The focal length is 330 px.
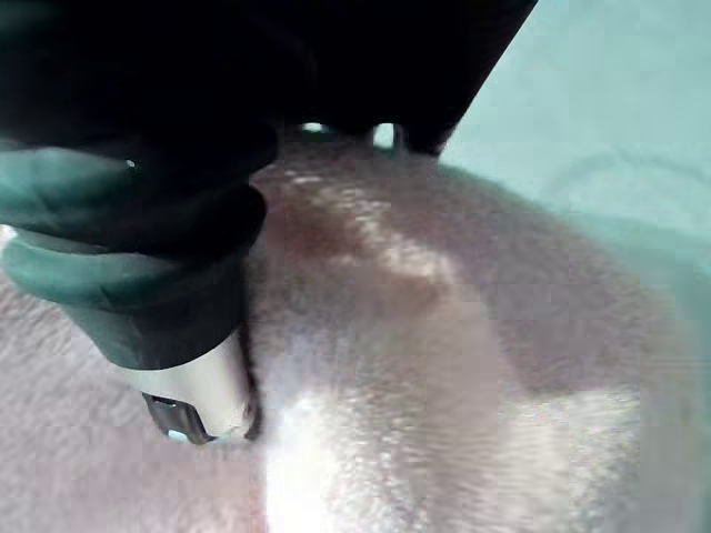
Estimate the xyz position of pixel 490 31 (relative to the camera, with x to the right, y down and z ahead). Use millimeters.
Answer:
(31, -53, 71)

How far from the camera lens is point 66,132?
4.1 cm

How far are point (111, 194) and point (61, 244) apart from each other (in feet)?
0.052

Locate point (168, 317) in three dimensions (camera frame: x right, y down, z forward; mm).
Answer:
(-29, 6, 55)

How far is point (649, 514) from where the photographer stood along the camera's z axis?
0.097 m

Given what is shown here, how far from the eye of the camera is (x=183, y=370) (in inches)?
2.50

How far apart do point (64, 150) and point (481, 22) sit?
79mm

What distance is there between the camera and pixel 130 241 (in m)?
0.047

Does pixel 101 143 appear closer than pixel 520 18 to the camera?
Yes

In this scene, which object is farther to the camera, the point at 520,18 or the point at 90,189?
the point at 520,18

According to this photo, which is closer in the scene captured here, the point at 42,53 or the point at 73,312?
the point at 42,53

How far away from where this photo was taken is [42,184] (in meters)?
0.039

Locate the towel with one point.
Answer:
[444, 368]

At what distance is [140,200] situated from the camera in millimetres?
42

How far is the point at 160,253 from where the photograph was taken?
0.051m

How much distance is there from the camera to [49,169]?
0.040 metres

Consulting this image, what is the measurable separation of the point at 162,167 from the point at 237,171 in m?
0.019

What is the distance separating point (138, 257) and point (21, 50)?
26 millimetres
